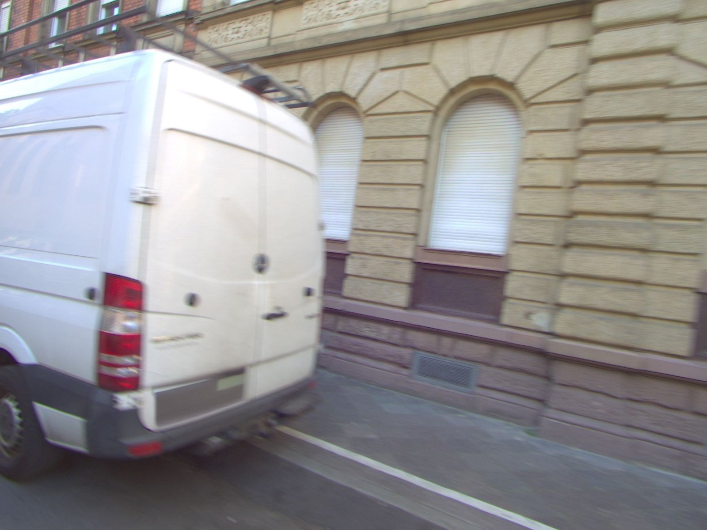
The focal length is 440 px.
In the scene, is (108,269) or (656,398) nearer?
(108,269)

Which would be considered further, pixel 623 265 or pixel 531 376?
pixel 531 376

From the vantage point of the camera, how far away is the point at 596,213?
4480 millimetres

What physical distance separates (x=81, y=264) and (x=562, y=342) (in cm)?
428

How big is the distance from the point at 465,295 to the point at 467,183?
140 centimetres

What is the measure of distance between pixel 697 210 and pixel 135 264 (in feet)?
15.5

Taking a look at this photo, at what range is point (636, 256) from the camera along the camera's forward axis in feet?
14.1

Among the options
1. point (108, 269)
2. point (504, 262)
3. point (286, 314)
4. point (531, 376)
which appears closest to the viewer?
point (108, 269)

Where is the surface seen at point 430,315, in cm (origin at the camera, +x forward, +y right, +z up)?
(547, 96, -61)

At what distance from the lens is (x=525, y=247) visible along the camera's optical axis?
4.98 metres

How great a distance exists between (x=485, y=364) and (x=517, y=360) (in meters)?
0.35

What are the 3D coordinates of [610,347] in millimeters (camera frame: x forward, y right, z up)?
(4349, 2512, -785)

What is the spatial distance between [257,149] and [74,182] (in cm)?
107

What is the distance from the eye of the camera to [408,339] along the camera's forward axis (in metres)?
5.51

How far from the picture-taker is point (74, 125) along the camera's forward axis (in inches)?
97.5

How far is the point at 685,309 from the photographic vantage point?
13.5 ft

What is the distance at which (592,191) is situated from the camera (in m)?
4.51

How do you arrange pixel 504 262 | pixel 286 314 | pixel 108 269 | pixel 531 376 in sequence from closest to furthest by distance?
pixel 108 269 < pixel 286 314 < pixel 531 376 < pixel 504 262

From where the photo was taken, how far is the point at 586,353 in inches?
171

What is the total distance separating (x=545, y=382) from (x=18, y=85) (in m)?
5.30

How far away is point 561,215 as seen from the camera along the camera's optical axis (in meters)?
4.82

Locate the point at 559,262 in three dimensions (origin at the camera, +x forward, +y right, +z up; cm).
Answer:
(478, 222, 2)

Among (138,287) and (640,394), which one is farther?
(640,394)
